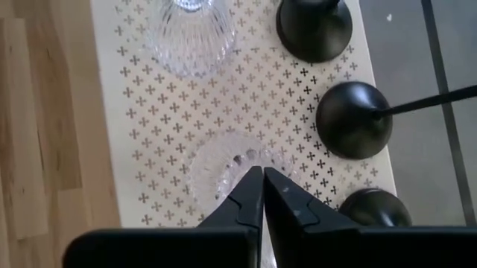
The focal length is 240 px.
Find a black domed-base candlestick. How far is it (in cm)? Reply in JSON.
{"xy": [314, 21], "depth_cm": 18.2}
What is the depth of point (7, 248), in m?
0.290
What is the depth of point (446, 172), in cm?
139.2
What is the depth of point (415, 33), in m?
1.413
